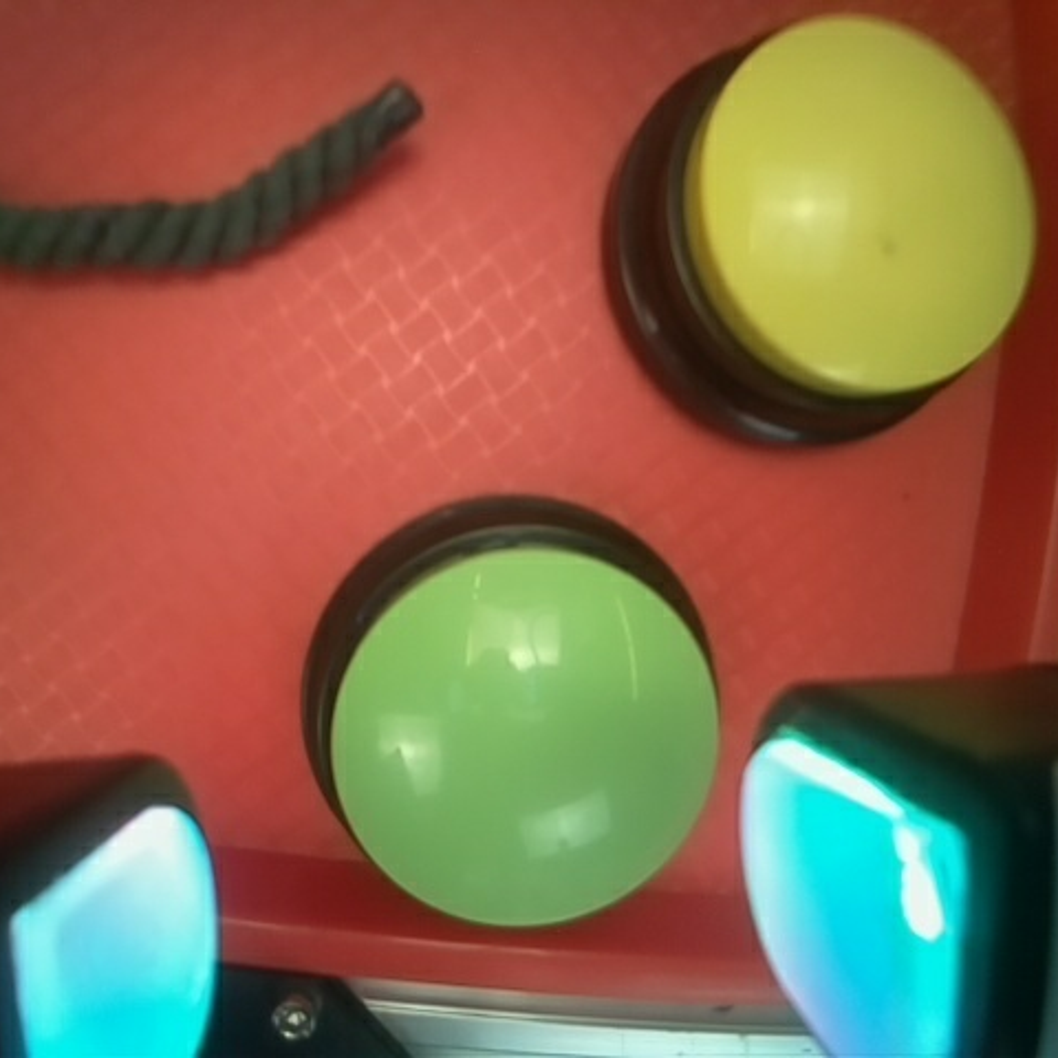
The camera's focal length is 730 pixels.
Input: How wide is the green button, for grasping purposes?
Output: I'd estimate 70 millimeters.
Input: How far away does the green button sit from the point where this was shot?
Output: It's 127 millimeters away.
